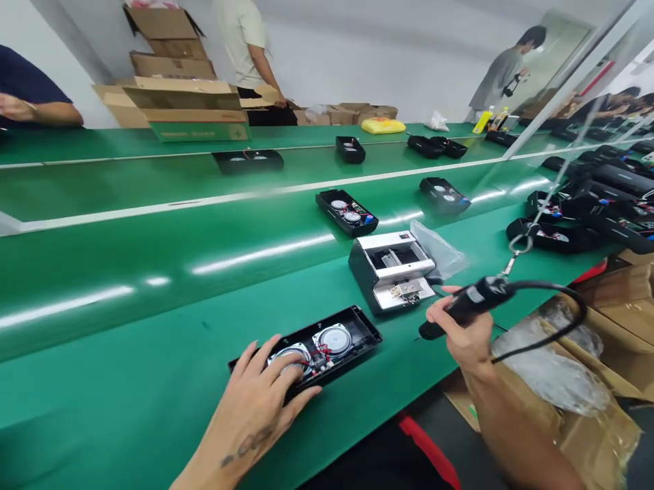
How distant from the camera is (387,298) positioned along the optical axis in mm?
401

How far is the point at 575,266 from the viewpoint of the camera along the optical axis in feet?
1.809

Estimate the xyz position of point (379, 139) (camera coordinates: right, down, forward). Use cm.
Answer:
(31.1, -83.1, 122.8)

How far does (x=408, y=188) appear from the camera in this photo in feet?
2.658

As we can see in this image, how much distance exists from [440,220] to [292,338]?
71.1 centimetres

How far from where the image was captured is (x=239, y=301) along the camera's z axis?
48.8 centimetres

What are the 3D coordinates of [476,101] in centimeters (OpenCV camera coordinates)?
(176.2, -227.5, 225.7)

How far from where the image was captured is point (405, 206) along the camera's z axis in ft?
2.629

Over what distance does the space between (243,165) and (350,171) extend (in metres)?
0.457

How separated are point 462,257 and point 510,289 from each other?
7.30 inches

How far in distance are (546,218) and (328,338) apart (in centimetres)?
89.9

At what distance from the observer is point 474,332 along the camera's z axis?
245mm

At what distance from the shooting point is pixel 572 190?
0.773m

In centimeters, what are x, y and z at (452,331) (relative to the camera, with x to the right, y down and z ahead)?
(15.7, 14.5, 24.7)

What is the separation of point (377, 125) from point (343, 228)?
3.699 ft

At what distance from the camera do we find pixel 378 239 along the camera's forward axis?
422mm

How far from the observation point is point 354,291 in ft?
1.603
